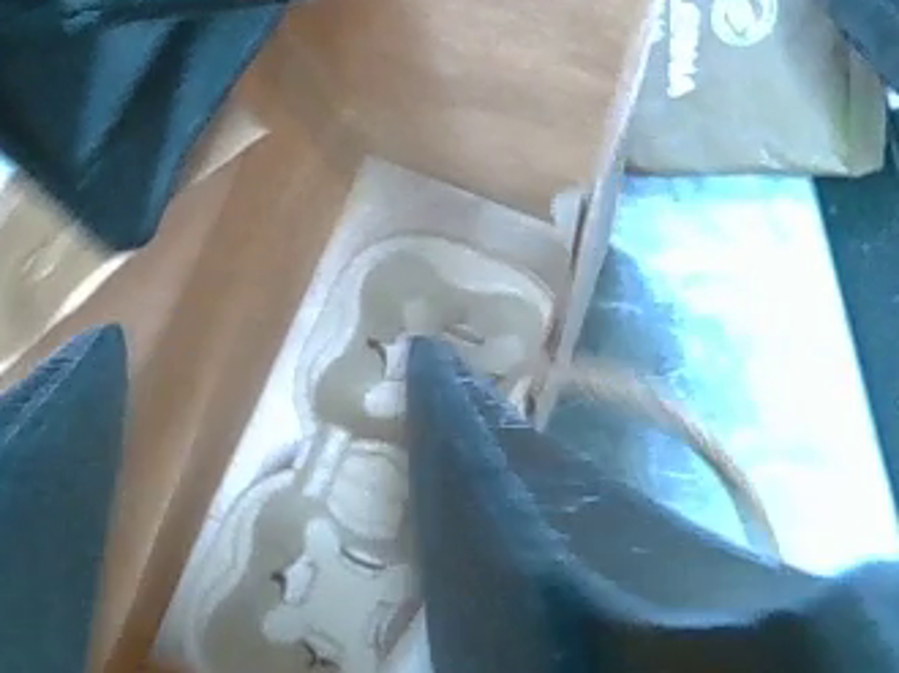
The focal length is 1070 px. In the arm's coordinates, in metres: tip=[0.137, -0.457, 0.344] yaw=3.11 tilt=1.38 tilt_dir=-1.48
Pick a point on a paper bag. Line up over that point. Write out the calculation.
Paper bag: at (755, 88)
Going straight down, the gripper lands at: (764, 613)
Gap right in the picture ~ 0.038 m
Gap up in the picture ~ 0.203 m
Picture right, in the arm's axes = (cos(yaw), sin(yaw)) = (cos(3.11), sin(3.11)) = (-1.000, 0.032)
Picture up, in the arm's axes = (-sin(yaw), cos(yaw)) = (-0.032, -1.000)
Move = gap right * picture right + gap up * picture up = 0.038 * (-1.000, 0.032) + 0.203 * (-0.032, -1.000) = (-0.044, -0.202) m
Target = tip + move = (0.137, -0.457) + (-0.044, -0.202) = (0.093, -0.659) m
Length of the move = sqrt((-0.044)**2 + (-0.202)**2) = 0.207 m
Lined up already (within 0.02 m)? 0.207 >= 0.02, so no
